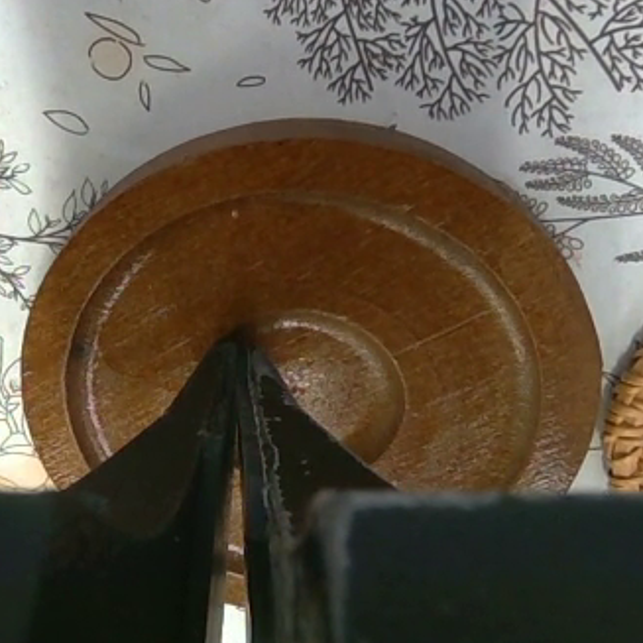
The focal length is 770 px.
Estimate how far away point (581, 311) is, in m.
0.132
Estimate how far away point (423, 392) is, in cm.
14.3
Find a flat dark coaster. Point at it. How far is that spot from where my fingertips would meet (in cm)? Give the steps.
Where the fingertips would meet: pixel (237, 361), depth: about 14.9 cm
Flat dark coaster: pixel (392, 258), depth: about 13.3 cm
Ahead = object depth - fingertip depth = 13.3 - 14.9 = -1.6 cm
Right of the fingertips: about 2.7 cm
Down from the fingertips: about -2.0 cm
Straight-line distance = sqrt(ahead^2 + right^2 + down^2) = sqrt((-1.6)^2 + 2.7^2 + (-2.0)^2) = 3.7 cm
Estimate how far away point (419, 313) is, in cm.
13.6
